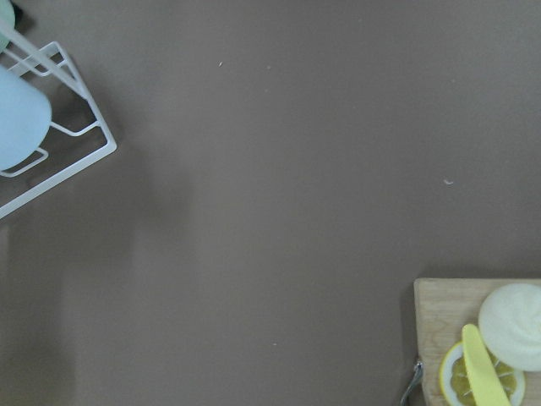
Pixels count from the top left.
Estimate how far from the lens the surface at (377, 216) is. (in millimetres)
Close to 333 millimetres.
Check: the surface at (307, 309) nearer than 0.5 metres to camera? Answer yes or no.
yes
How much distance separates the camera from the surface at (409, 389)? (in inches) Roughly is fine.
About 12 inches from the camera.
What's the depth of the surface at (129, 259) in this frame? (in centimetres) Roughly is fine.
Around 35 centimetres.
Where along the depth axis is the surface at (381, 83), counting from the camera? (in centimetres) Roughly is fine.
Looks like 36 centimetres.
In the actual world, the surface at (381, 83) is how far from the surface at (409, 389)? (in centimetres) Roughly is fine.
Roughly 26 centimetres in a straight line.
